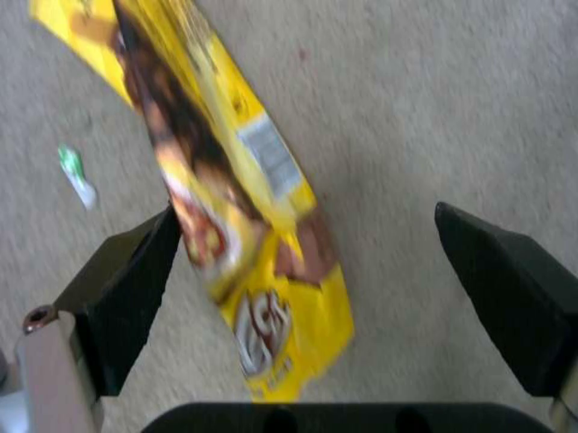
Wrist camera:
point <486, 312> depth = 4 in.
point <503, 247> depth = 3 in.
point <485, 262> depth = 4 in.
point <395, 199> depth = 7 in.
point <403, 216> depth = 7 in.
point <530, 274> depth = 3 in.
point <560, 296> range from camera = 3 in.
